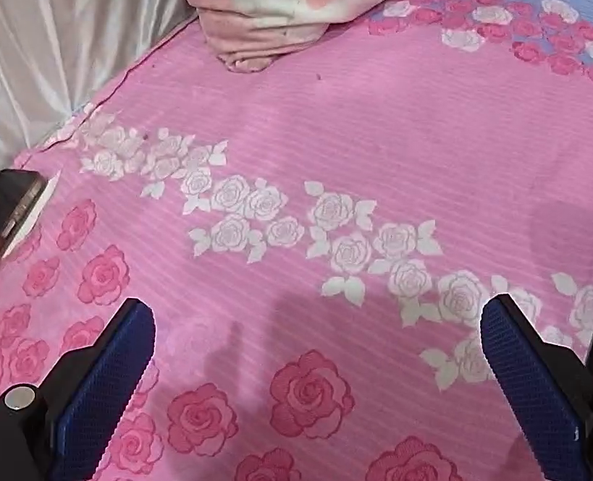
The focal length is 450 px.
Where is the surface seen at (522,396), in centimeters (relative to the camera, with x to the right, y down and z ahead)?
(4.9, 3.6, 8.7)

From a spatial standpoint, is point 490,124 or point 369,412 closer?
point 369,412

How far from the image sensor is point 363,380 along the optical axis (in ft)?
0.597

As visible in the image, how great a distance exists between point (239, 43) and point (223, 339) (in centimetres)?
25.0

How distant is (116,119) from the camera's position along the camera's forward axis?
1.145ft

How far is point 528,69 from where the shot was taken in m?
0.278

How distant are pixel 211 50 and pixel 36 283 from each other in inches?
9.84

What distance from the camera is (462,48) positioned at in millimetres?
306

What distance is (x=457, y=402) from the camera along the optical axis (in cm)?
16.7

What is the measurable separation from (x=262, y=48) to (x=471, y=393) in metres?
0.300

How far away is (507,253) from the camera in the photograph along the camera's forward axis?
201 millimetres

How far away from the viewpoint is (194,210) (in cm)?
26.0

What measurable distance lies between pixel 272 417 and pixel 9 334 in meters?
0.172

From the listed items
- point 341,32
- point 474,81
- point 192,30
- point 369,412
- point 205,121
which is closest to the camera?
point 369,412

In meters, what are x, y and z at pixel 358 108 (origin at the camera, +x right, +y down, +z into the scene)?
(0.041, -0.086, 0.284)

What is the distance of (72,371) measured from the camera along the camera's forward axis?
0.278 feet

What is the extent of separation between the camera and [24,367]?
0.701 feet

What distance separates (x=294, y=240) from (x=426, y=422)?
0.113 m

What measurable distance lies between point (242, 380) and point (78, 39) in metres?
0.337

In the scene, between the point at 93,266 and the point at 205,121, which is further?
the point at 205,121

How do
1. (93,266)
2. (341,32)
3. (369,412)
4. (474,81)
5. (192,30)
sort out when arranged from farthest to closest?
(192,30)
(341,32)
(474,81)
(93,266)
(369,412)

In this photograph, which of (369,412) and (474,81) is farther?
(474,81)

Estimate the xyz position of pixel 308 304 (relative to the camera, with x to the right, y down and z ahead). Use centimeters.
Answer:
(0.6, 3.0, 20.9)
